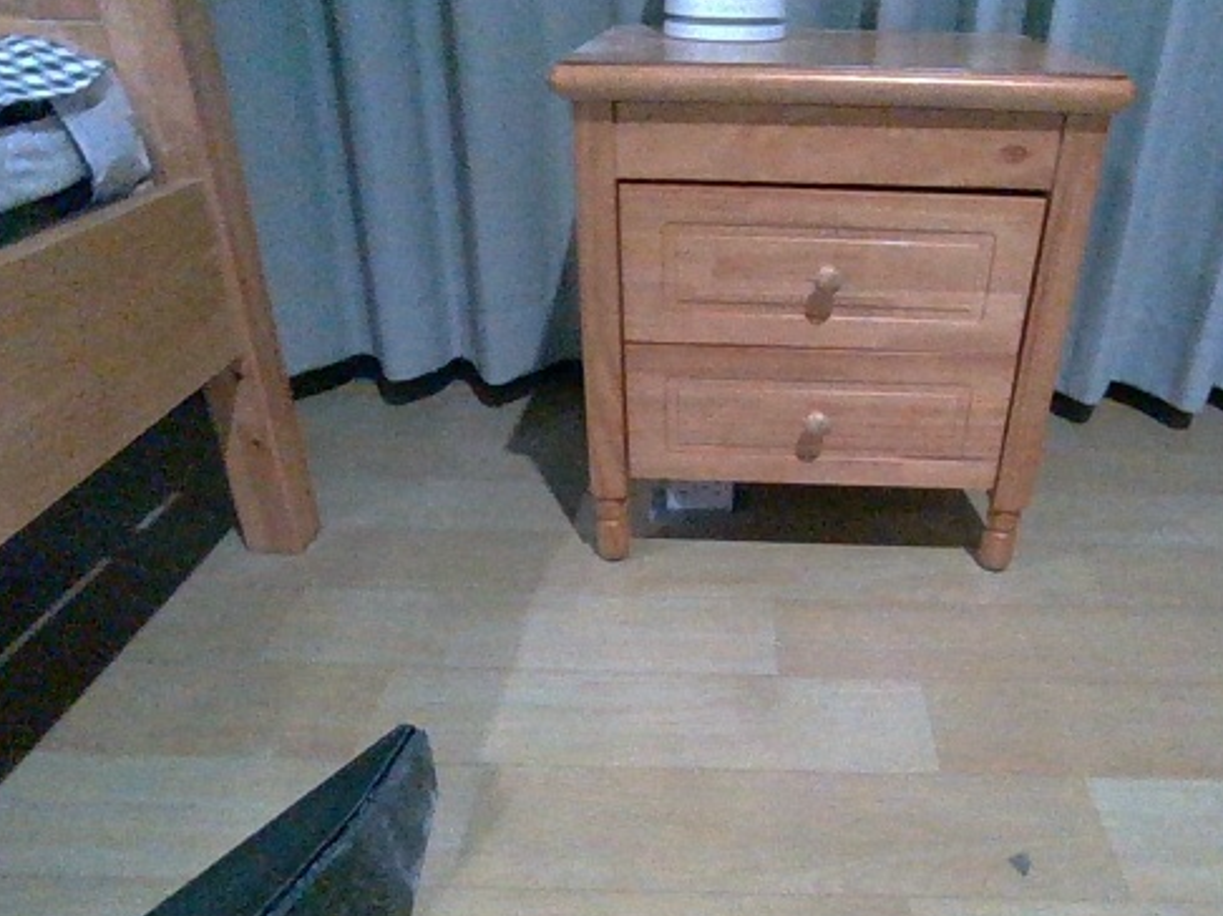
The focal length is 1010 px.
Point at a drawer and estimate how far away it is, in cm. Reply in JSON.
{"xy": [882, 270], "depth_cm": 88.9}
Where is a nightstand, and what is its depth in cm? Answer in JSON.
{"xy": [831, 220], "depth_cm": 86.9}
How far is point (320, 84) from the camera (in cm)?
113.0
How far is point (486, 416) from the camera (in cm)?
138.7
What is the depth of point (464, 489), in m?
1.212
